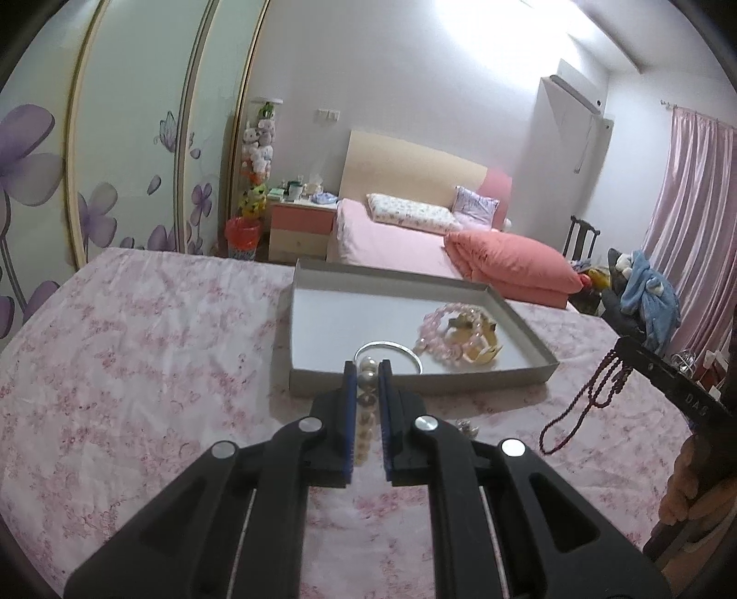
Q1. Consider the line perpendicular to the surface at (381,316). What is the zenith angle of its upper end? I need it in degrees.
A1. approximately 0 degrees

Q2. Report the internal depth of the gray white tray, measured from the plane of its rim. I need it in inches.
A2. approximately 1.3 inches

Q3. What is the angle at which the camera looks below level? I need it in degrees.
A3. approximately 30 degrees

